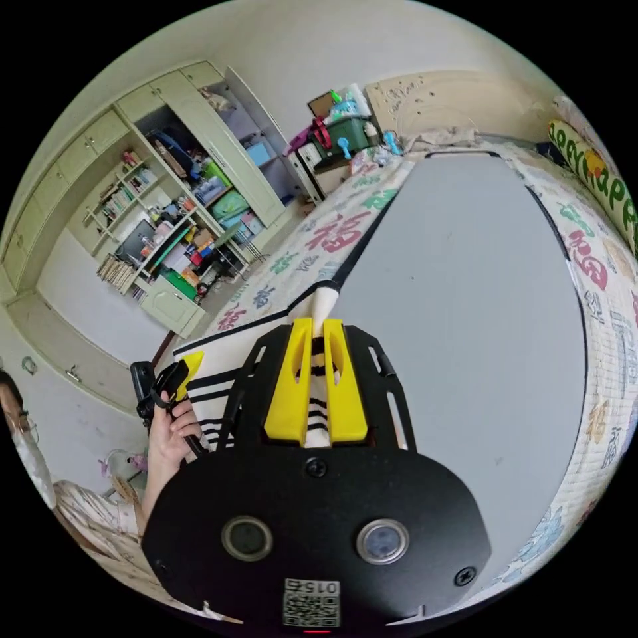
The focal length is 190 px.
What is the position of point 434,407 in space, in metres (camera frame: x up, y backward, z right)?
(-0.120, -0.229, 0.169)

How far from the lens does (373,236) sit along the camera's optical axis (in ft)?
1.822

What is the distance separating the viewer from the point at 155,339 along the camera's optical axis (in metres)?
2.598

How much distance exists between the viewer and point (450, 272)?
0.343 metres

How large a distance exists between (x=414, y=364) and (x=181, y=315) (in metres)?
3.039

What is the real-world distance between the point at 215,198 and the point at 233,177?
1.307 ft

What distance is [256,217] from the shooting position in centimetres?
267.5

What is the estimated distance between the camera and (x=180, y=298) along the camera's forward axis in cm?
227.7

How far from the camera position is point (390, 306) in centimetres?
38.0

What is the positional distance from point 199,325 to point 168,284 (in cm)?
78.1

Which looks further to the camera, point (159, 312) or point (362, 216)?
point (159, 312)

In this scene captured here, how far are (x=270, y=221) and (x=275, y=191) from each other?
0.747m

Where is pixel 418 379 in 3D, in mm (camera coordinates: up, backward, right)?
(-85, -267, 157)

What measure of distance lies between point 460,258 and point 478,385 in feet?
0.960

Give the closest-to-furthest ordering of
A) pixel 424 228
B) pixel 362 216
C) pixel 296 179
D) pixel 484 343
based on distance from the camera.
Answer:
pixel 484 343 → pixel 424 228 → pixel 362 216 → pixel 296 179

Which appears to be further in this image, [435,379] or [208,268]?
[208,268]

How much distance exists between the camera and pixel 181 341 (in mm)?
2529

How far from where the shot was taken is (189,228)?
6.856 feet

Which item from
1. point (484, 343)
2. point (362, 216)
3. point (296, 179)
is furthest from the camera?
point (296, 179)

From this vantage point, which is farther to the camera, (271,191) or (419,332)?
(271,191)

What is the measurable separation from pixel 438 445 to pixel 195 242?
326.7 centimetres

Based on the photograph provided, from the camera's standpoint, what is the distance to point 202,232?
7.420ft

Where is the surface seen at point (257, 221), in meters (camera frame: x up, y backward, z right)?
(1.696, -2.719, -1.012)
